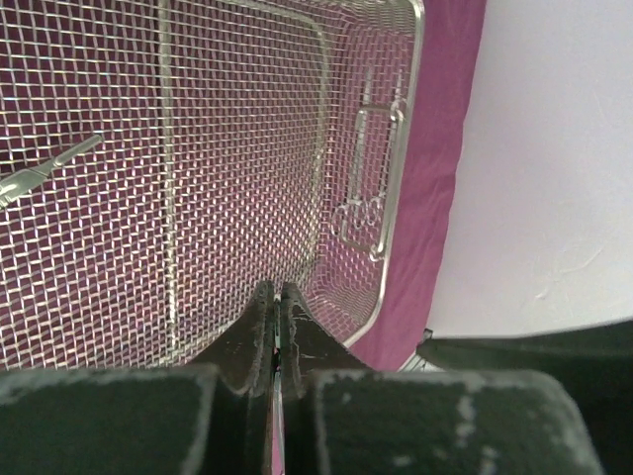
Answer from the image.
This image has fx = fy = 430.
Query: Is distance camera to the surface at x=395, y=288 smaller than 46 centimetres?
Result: no
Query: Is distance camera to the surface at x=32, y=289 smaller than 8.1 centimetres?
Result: no
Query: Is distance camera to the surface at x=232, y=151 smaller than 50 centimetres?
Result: yes
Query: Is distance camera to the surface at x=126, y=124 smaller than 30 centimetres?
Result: yes
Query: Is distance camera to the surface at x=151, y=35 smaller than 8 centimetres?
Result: no
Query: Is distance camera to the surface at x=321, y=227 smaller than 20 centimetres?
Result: no
